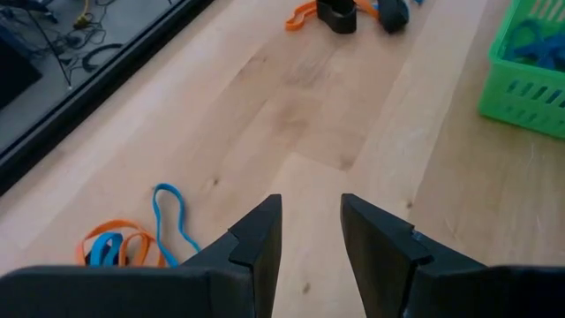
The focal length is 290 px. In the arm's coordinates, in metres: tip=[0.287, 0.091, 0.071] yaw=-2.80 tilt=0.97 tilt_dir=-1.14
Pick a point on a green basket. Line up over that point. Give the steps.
Green basket: at (523, 100)
Where the gripper would land: (317, 268)
Offset right in the image ≈ 0.138 m
Offset up in the image ≈ 0.089 m
Image right, in the arm's axes = (cos(yaw), sin(yaw)) = (cos(-2.80), sin(-2.80)) = (-0.942, -0.335)
Image up, in the arm's axes = (-sin(yaw), cos(yaw)) = (0.335, -0.942)
Move = offset right · image right + offset up · image up = 0.138 · (-0.942, -0.335) + 0.089 · (0.335, -0.942) = (-0.100, -0.130) m
Goal = tip + move = (0.287, 0.091) + (-0.100, -0.130) = (0.187, -0.039) m
Distance to move = √((-0.100)² + (-0.130)²) = 0.164 m
Lined up already (within 0.02 m)? 0.164 ≥ 0.02, so no
